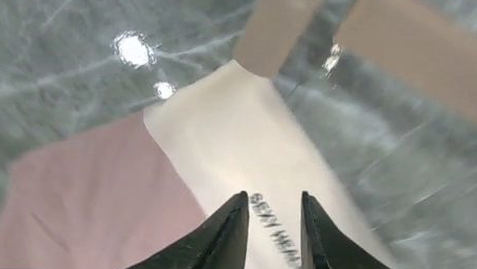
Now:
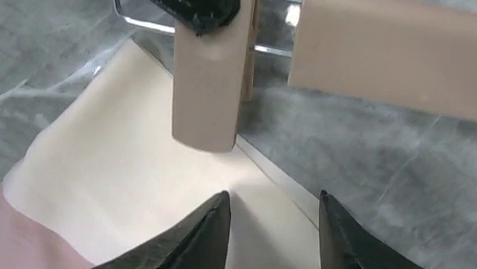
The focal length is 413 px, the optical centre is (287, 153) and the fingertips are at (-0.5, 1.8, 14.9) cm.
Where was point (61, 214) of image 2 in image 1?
[173, 142]
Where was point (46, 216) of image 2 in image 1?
[164, 141]
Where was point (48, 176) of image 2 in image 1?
[176, 116]
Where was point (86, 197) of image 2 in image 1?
[193, 136]
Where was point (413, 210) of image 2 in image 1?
[380, 186]
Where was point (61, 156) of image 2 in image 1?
[187, 106]
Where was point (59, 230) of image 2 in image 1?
[168, 152]
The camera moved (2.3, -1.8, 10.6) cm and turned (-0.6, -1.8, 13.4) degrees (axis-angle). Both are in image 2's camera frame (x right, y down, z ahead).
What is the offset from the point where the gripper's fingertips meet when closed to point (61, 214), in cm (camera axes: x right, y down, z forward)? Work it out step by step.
Same point in image 1: (173, 142)
Lens distortion: small
With the camera's turn undone = (173, 142) rotated by (0.6, 1.8, -13.4) degrees = (187, 163)
Shift in x = 187 - 61 = 126 px
Pixels from centre = 187 - 287 = -100 px
Depth = (focal length · move right - pixels from centre · move ahead) / shift = (413 · 2.3 - (-100) · 10.6) / 126 = (949.9 - (-1060)) / 126 = 2009.9 / 126 = 16.0 cm
Right of the camera = (x - centre x) · depth / focal length = (61 - 287) · 16.0 / 413 = -8.8 cm
Down from the camera = (y - centre y) · depth / focal length = (214 - 153) · 16.0 / 413 = 2.4 cm
From the fingertips = (right, down, depth) - fingertips = (-8.8, 2.4, 16.0) - (-0.5, 1.8, 14.9) = (-8.3, 0.6, 1.1) cm
Would closing now pinch that exact spot? no
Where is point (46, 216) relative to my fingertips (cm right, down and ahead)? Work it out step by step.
Same point in image 1: (164, 141)
Lens distortion: small
With the camera's turn undone = (164, 141) rotated by (0.6, 1.8, -13.4) degrees = (178, 164)
Shift in x = 178 - 46 = 132 px
Pixels from centre = 178 - 287 = -109 px
Depth = (focal length · move right - pixels from centre · move ahead) / shift = (413 · 2.3 - (-109) · 10.6) / 132 = (949.9 - (-1155.4)) / 132 = 2105.3 / 132 = 15.9 cm
Right of the camera = (x - centre x) · depth / focal length = (46 - 287) · 15.9 / 413 = -9.3 cm
Down from the camera = (y - centre y) · depth / focal length = (216 - 153) · 15.9 / 413 = 2.4 cm
From the fingertips = (right, down, depth) - fingertips = (-9.3, 2.4, 15.9) - (-0.5, 1.8, 14.9) = (-8.8, 0.6, 1.0) cm
Would closing now pinch that exact spot? no
